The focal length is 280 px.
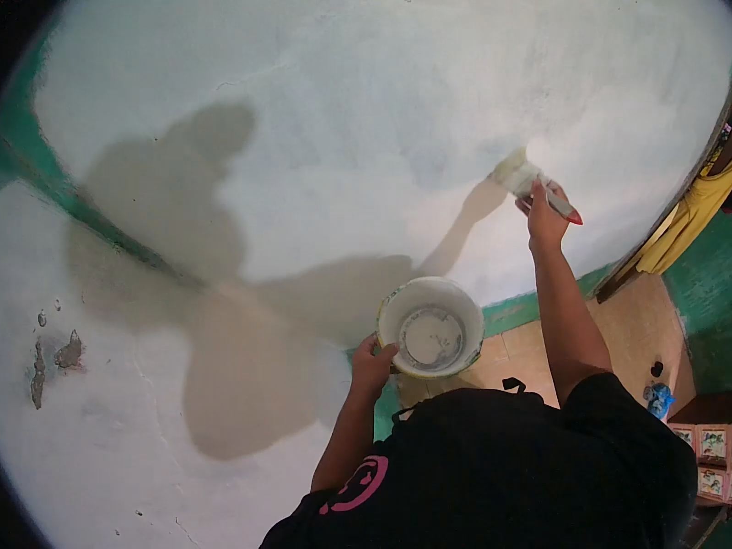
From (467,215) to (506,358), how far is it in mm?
1616

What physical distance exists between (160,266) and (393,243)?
0.503 meters

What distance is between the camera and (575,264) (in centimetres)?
111.2

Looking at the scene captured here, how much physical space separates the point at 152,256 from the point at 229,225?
0.200 metres

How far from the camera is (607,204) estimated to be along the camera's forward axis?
642mm

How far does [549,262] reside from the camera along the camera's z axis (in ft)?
1.173

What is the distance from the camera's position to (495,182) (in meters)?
0.471

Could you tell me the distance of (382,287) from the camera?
2.465ft

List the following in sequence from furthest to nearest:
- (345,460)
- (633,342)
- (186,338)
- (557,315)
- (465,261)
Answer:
(633,342) > (465,261) > (186,338) > (345,460) > (557,315)

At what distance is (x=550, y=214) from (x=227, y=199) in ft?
1.632

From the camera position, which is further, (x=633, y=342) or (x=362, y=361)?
(x=633, y=342)

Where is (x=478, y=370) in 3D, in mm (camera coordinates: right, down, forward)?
(822, 711, 1879)

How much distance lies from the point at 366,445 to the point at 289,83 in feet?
1.769

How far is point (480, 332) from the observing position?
1.469ft

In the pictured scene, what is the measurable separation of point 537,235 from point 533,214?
0.034m

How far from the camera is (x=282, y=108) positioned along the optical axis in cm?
28.5

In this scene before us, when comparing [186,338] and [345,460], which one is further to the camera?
[186,338]

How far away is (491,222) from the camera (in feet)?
1.970

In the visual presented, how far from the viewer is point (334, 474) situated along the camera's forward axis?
381mm

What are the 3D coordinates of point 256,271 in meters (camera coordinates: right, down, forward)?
(-0.236, -0.007, 0.573)

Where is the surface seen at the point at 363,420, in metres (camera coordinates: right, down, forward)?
(-0.008, 0.239, 0.421)

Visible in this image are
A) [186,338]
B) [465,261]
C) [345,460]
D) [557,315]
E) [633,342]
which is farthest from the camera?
[633,342]
